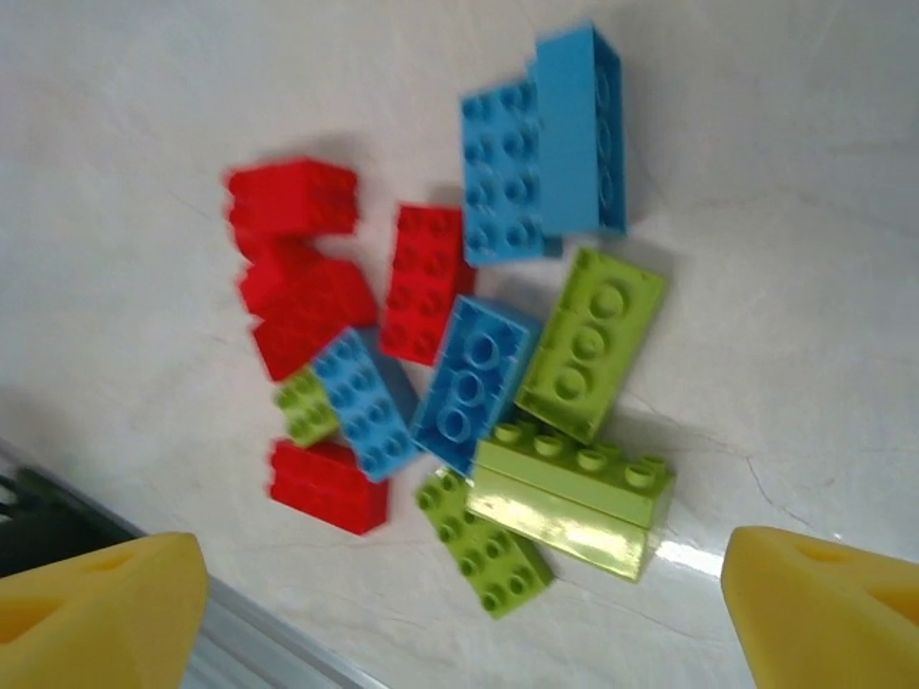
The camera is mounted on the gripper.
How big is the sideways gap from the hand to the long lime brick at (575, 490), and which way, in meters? Something like 0.04 m to the right.
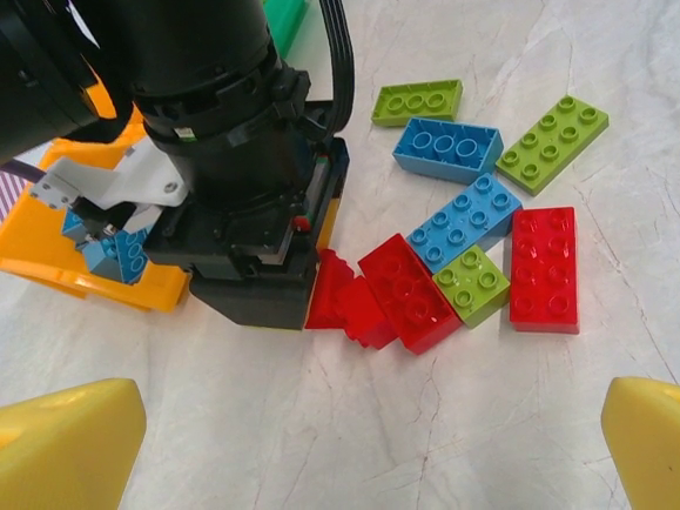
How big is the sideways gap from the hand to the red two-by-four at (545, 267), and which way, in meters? Something like 0.09 m to the right.
